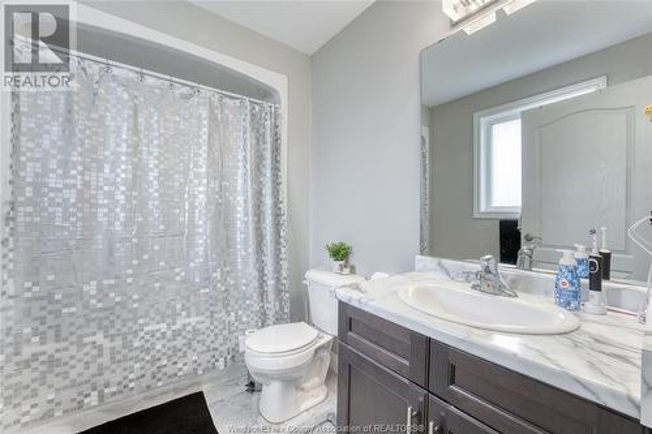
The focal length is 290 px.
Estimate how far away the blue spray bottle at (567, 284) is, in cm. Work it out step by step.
Edge pixels: (567, 250), (567, 310)
Actual span across the line of sight: about 19.3 cm
Span in pixels = 310 - 250 = 60 px
Distance from the camera = focal length * actual span / span in pixels = 290 * 19.3 / 60 = 93.3 cm
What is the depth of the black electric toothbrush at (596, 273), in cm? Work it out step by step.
Edge pixels: (595, 254), (595, 291)
Actual span across the line of sight: about 11.6 cm
Span in pixels = 291 - 254 = 37 px
Distance from the camera = focal length * actual span / span in pixels = 290 * 11.6 / 37 = 90.9 cm
